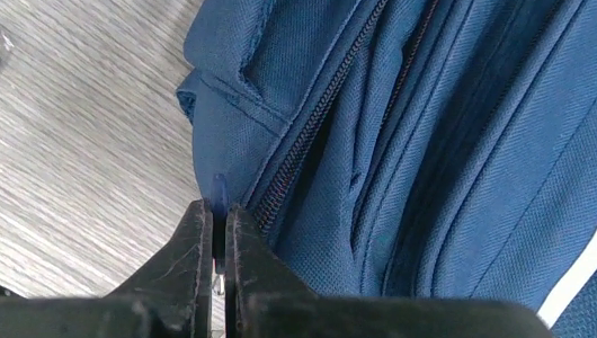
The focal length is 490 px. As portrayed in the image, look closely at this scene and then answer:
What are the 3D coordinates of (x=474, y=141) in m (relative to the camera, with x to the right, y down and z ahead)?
(0.058, -0.009, 0.173)

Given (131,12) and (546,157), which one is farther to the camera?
(131,12)

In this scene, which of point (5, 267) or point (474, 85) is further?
point (5, 267)

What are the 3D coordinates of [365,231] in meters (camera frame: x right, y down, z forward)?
(0.022, 0.021, 0.170)

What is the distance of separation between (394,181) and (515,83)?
50mm

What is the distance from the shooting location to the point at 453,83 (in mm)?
177

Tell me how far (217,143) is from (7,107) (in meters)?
0.112

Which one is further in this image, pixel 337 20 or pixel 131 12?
pixel 131 12

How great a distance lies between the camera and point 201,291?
82 mm

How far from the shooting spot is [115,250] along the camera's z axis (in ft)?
0.768

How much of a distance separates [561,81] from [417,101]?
0.047m

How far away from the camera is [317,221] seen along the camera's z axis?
16.5cm

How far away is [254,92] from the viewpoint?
16.1cm

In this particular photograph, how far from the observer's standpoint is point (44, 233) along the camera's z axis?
0.724ft

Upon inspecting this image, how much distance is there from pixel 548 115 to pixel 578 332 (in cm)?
8.4

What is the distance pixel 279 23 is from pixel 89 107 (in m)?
0.106

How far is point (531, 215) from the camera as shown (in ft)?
0.581

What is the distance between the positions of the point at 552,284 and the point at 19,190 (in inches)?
8.68

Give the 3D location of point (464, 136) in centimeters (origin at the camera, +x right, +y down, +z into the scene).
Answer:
(5.6, -1.1, 17.5)

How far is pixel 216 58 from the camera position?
16.0 centimetres

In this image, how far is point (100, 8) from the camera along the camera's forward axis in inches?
8.32
